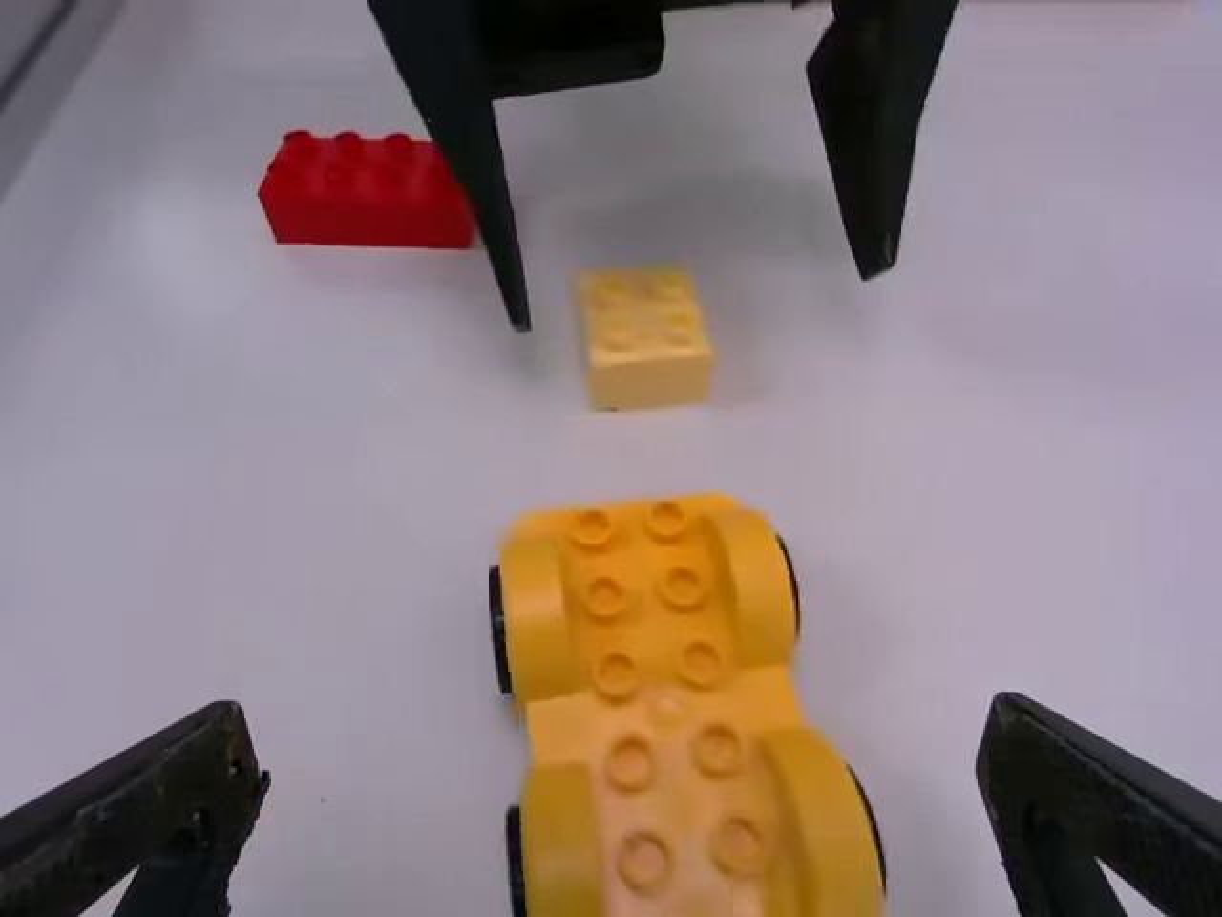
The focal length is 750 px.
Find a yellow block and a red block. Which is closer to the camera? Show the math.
Yellow block: at (684, 797), depth ≈ 12.8 cm
Red block: at (346, 190), depth ≈ 22.9 cm
Compare the depths: 12.8 < 22.9
Closer to the camera: yellow block
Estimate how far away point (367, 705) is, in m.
0.16
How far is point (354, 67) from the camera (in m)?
0.31
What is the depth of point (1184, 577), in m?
0.18
